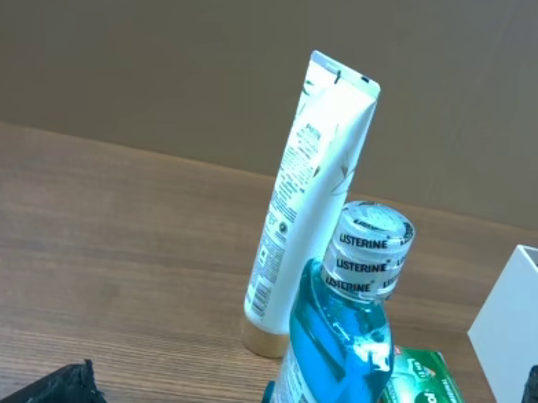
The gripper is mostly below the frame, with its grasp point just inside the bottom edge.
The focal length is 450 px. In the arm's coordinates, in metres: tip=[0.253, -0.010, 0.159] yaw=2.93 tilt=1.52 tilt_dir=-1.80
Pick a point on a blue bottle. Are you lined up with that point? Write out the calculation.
Blue bottle: pixel (335, 372)
Spot straight below the gripper: below the picture
Error right in the picture: about 0.027 m
Error up in the picture: about 0.066 m
Picture right, in the arm's axes = (cos(yaw), sin(yaw)) = (cos(2.93), sin(2.93)) = (-0.978, 0.210)
Picture up, in the arm's axes = (-sin(yaw), cos(yaw)) = (-0.210, -0.978)
Move = error right * picture right + error up * picture up = 0.027 * (-0.978, 0.210) + 0.066 * (-0.210, -0.978) = (-0.040, -0.059) m
Target = tip + move = (0.253, -0.010) + (-0.040, -0.059) = (0.213, -0.069) m
Length of the move = sqrt((-0.040)^2 + (-0.059)^2) = 0.071 m
Lined up (within 0.02 m)? 0.071 >= 0.02, so no
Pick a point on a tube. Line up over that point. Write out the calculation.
Tube: pixel (339, 95)
Spot straight below the gripper: below the picture
Error right in the picture: about 0.012 m
Error up in the picture: about 0.194 m
Picture right, in the arm's axes = (cos(yaw), sin(yaw)) = (cos(2.93), sin(2.93)) = (-0.978, 0.210)
Picture up, in the arm's axes = (-sin(yaw), cos(yaw)) = (-0.210, -0.978)
Move = error right * picture right + error up * picture up = 0.012 * (-0.978, 0.210) + 0.194 * (-0.210, -0.978) = (-0.052, -0.187) m
Target = tip + move = (0.253, -0.010) + (-0.052, -0.187) = (0.201, -0.197) m
Length of the move = sqrt((-0.052)^2 + (-0.187)^2) = 0.194 m
Lined up before the move (within 0.02 m)? 0.194 >= 0.02, so no
